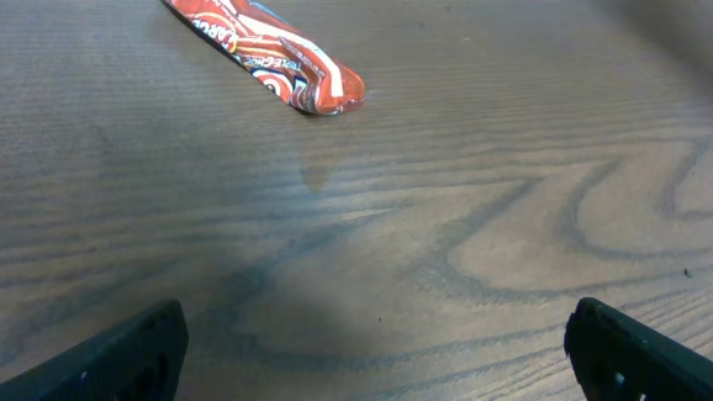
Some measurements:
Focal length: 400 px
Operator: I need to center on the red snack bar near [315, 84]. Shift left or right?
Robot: Left
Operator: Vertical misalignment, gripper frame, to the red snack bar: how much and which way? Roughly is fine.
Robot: 2 cm up
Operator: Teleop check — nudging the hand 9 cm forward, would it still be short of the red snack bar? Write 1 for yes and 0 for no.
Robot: 1
